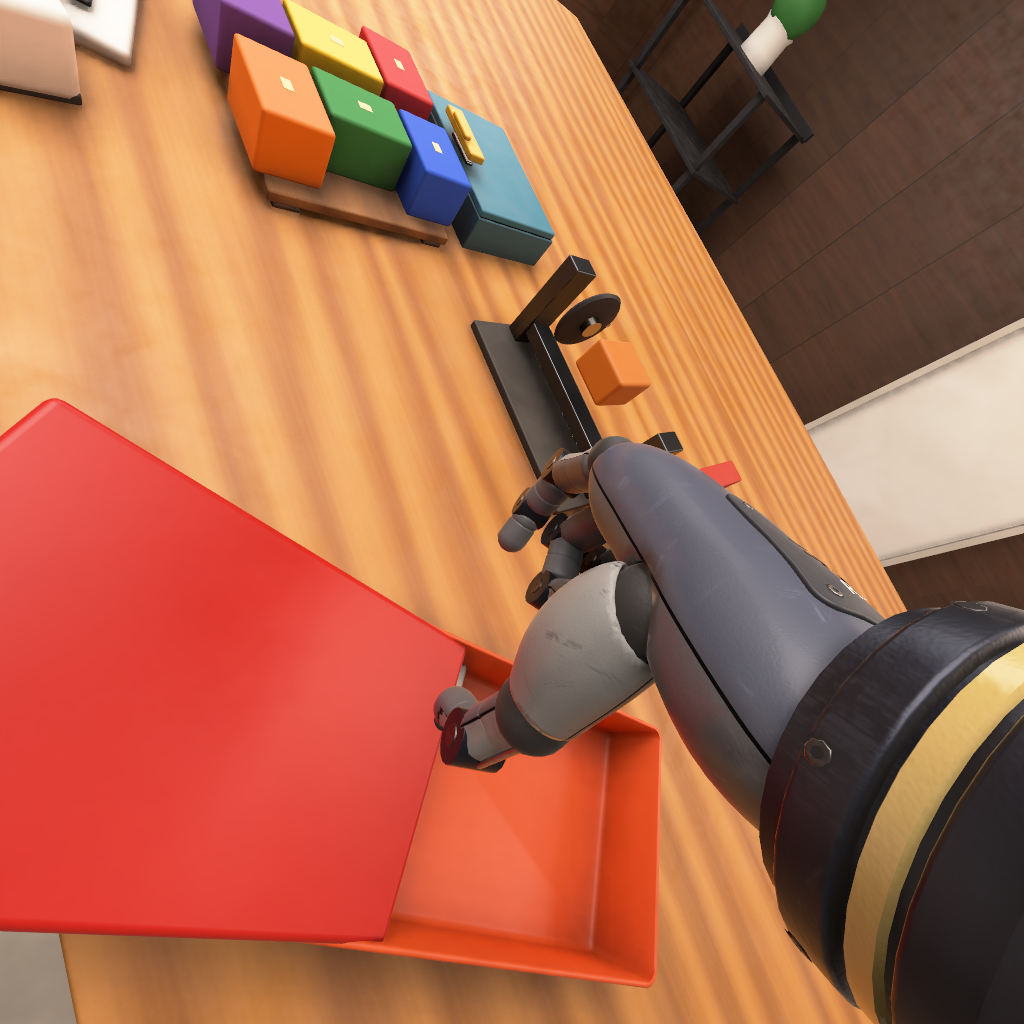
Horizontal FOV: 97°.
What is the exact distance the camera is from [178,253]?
317 mm

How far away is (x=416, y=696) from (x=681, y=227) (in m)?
1.22

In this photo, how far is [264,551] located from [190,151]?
370mm

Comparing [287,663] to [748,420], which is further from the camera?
[748,420]

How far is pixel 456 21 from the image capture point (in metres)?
0.76

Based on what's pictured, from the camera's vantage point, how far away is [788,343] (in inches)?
95.58

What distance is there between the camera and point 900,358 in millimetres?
2114

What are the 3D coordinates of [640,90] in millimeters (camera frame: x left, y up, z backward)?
(-782, 2567, -2744)

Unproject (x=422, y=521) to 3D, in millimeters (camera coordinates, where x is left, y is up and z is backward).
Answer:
(69, -7, -350)

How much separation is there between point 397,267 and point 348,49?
19.6 cm

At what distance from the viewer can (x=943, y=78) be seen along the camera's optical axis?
1863 mm

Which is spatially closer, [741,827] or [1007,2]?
[741,827]

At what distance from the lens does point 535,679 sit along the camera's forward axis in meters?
0.11

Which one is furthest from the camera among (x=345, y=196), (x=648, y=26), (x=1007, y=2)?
(x=648, y=26)

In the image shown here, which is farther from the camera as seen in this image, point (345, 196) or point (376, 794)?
point (345, 196)

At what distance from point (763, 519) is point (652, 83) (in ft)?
9.69

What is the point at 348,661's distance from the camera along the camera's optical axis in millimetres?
214

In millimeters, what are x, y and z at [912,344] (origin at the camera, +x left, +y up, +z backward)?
(-1845, 772, -2076)

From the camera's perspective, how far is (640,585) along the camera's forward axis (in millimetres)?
95

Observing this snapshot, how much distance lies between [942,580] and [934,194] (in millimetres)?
1723

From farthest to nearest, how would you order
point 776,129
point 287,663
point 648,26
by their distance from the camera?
point 648,26 > point 776,129 > point 287,663

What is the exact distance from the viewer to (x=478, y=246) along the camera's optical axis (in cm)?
52.6

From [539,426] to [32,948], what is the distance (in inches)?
38.86
